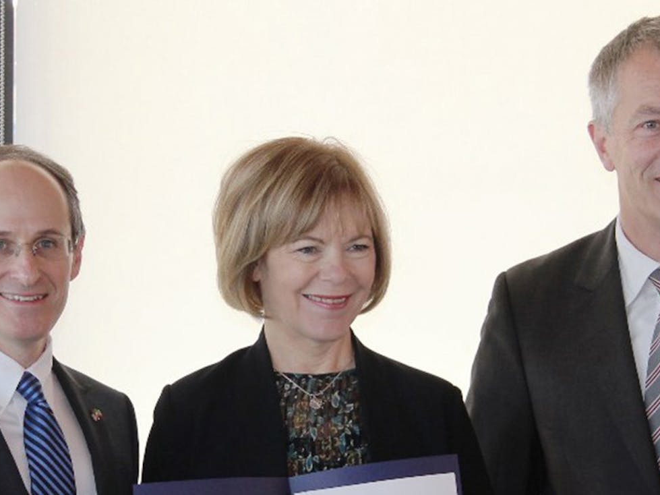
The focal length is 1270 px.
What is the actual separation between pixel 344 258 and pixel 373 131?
2449mm

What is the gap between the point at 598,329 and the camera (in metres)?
2.96

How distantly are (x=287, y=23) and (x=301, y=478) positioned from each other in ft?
9.78

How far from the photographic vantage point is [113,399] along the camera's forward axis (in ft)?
9.84

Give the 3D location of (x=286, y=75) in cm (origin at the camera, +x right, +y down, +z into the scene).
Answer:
(-17, -69, 509)

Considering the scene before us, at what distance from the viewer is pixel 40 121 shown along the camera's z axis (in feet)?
16.6

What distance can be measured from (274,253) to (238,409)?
13.4 inches

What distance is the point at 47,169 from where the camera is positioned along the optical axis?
281 cm

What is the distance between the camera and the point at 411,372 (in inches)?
111

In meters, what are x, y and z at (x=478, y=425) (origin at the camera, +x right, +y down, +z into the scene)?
(0.36, 0.43, 3.03)

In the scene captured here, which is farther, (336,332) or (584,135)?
(584,135)

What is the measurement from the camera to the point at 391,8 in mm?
5070

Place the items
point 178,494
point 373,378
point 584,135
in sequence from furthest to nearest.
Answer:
1. point 584,135
2. point 373,378
3. point 178,494

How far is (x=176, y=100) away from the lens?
510 cm

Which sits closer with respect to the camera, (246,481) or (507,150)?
(246,481)

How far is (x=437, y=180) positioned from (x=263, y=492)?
2807 millimetres

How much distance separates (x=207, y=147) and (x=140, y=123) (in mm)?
287

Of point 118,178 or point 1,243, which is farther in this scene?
point 118,178

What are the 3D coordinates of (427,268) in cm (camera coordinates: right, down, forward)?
(39, 8, 507)

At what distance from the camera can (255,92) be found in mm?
5099

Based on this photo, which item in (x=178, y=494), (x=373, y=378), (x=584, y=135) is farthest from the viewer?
(x=584, y=135)

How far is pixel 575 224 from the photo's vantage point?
5001 mm

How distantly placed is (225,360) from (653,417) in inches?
38.3
